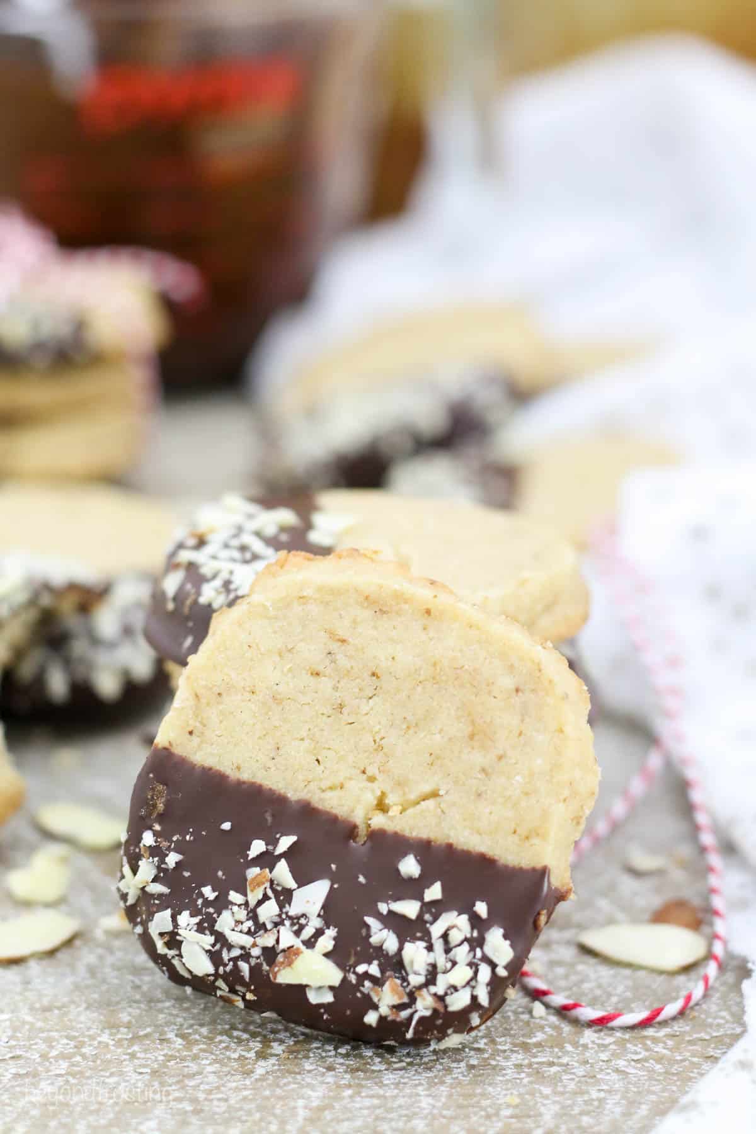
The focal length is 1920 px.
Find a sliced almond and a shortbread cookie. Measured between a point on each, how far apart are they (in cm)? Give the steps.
Sliced almond: at (646, 945), depth ~ 25.8 cm
Shortbread cookie: at (361, 803), depth ~ 23.3 cm
Difference in the image plane ~ 4.4 cm
Depth difference = 25.8 - 23.3 = 2.5 cm
Total distance = sqrt(difference in the image plane**2 + depth difference**2) = sqrt(4.4**2 + 2.5**2) = 5.1 cm
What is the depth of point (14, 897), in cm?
26.8
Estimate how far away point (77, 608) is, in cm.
31.3
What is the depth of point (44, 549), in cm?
31.6
